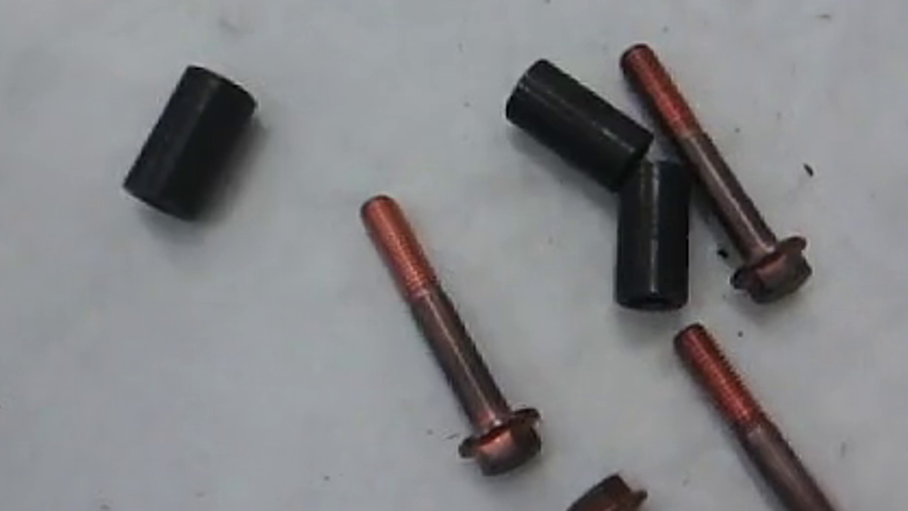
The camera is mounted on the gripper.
Give an estimate of the distance between the bolts at [450, 335] and the sleeves at [187, 140]. Give it in inches.
3.0 inches
I need the length of the sleeves at [187, 140]. Give it in inches.
1.4 inches
For this image, determine the depth of the sleeves at [187, 140]. Give it in inches.
9.8 inches
